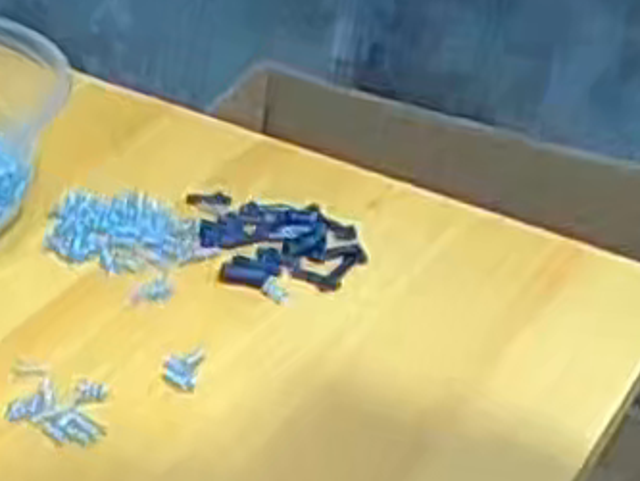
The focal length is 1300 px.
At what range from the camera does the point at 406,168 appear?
111.6 centimetres

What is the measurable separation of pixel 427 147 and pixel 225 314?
60.7 cm

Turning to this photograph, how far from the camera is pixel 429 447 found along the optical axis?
1.434 ft

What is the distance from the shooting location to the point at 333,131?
1.074 m

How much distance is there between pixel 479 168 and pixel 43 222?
0.615m

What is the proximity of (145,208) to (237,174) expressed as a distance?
9.0 centimetres

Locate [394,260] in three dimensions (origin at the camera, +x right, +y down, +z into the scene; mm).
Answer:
(29, 8, 516)

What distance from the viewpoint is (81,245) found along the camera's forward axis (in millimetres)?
515

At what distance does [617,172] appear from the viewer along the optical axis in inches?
37.57

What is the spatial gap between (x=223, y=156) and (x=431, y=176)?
53.3cm

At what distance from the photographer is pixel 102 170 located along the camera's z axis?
640 millimetres

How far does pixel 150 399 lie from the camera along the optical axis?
0.450 m

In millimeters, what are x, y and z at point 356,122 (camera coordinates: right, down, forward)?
(29, -96, 1061)

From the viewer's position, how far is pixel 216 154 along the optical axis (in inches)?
24.27

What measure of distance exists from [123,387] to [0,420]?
4.5 cm

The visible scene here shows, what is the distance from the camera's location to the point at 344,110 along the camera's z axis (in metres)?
1.047

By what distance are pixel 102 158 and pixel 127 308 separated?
163 millimetres

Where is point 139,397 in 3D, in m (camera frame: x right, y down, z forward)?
(-0.063, 0.055, 0.450)
